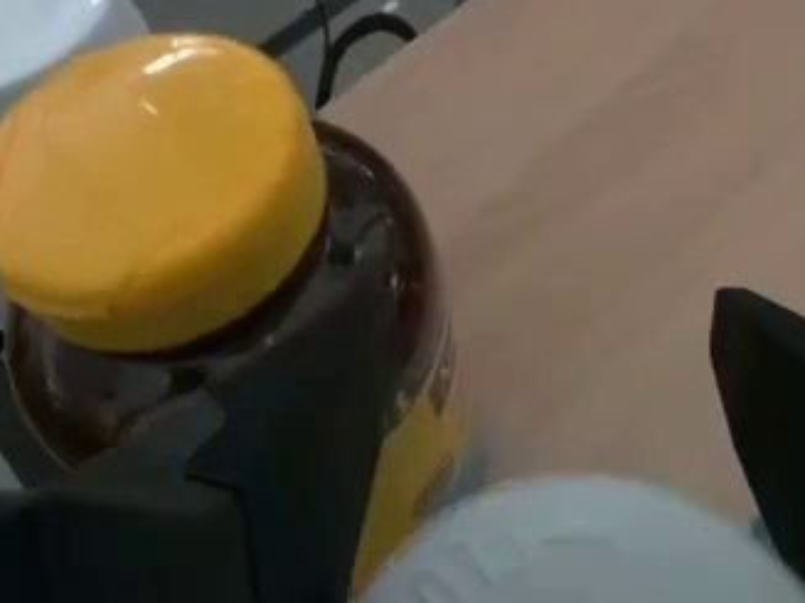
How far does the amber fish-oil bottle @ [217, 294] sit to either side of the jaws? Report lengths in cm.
4.3 cm left
